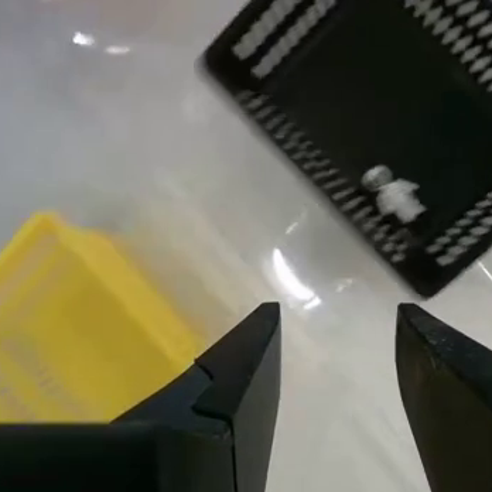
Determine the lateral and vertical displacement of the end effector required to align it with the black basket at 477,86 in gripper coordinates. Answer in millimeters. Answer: Right 81 millimeters, up 53 millimeters
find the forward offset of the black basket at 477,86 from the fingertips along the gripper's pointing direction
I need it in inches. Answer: Approximately 6.4 inches
